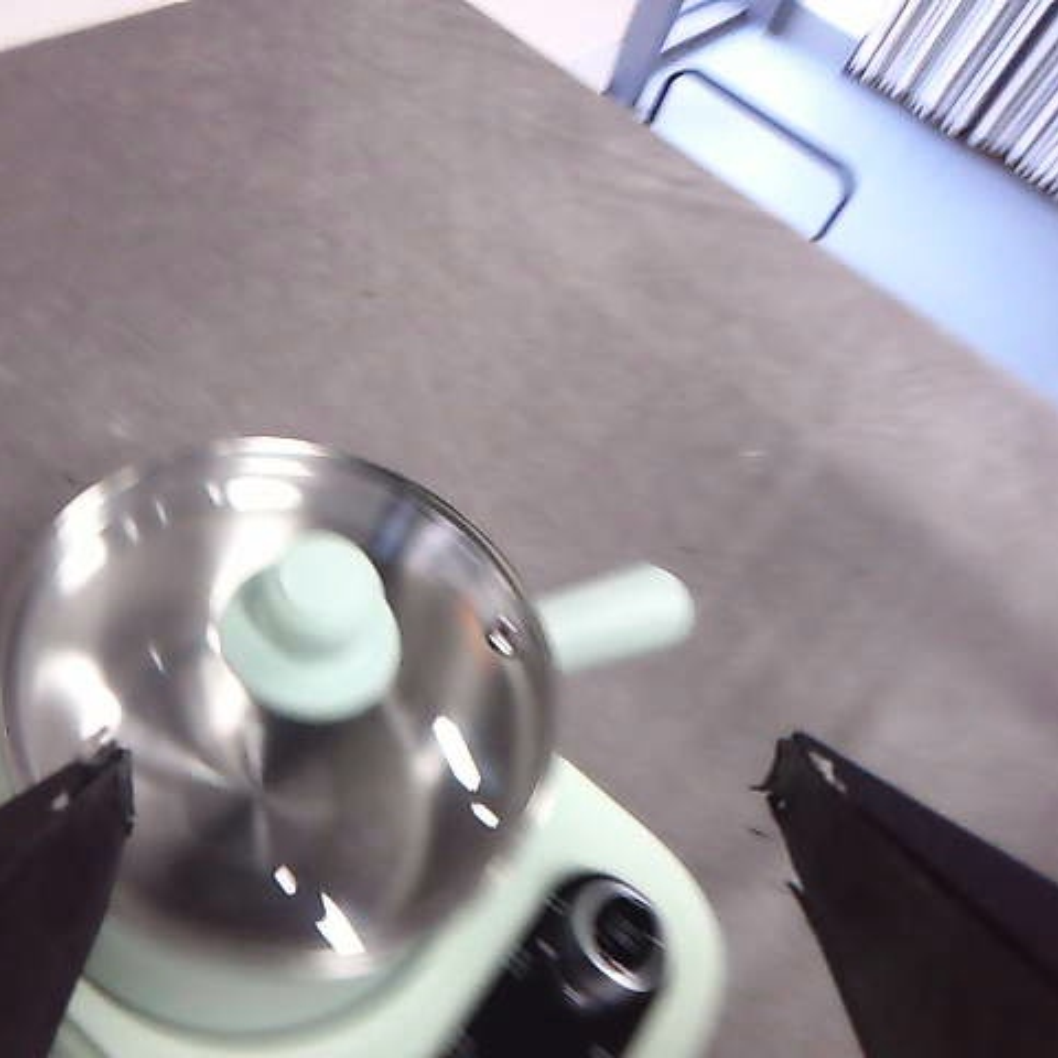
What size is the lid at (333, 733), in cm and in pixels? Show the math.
Actual span ≈ 15.3 cm
Edges: (19, 576), (514, 823)
Apparent span = sqrt((514 - 19)^2 + (823 - 576)^2) = 553 px
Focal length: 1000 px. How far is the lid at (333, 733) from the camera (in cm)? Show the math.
Depth = focal length * actual span / apparent span = 1000 * 15.3 / 553 = 27.7 cm
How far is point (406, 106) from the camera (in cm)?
74.8
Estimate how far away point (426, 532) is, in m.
0.325
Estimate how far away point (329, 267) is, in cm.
61.4
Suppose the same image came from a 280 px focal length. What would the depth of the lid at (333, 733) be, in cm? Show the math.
Depth = focal length * actual span / apparent span = 280 * 15.3 / 553 = 7.7 cm
